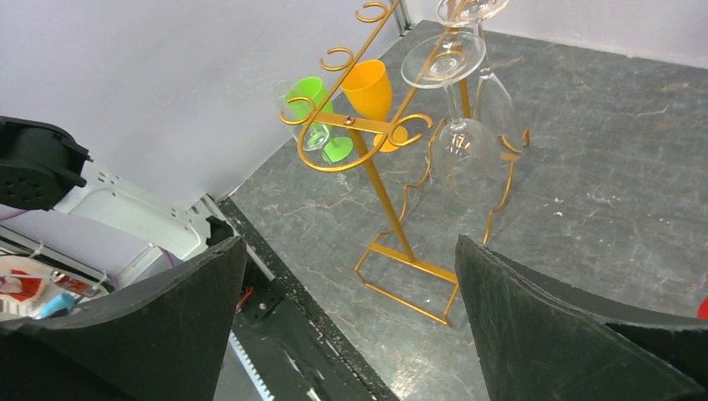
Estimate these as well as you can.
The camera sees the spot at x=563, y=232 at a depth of 20 in.
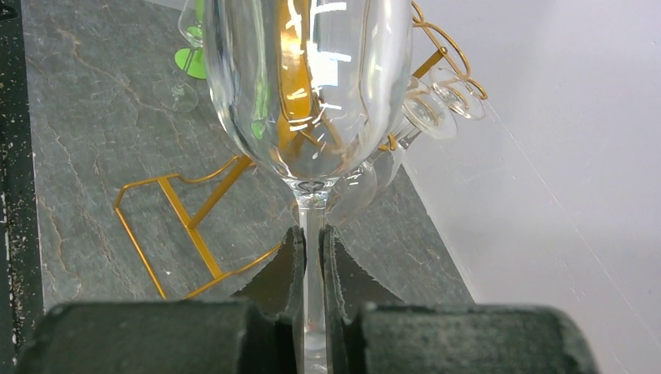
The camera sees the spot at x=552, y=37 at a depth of 26 in.
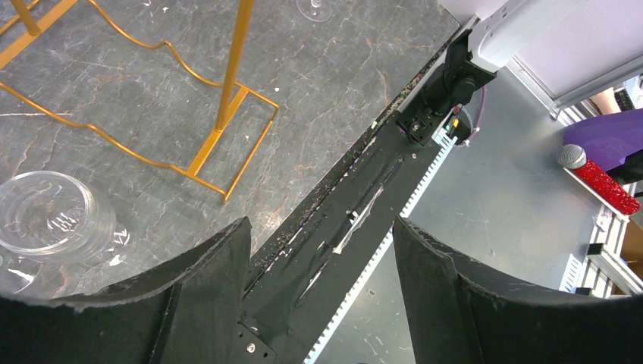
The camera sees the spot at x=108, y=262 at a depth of 15 in.
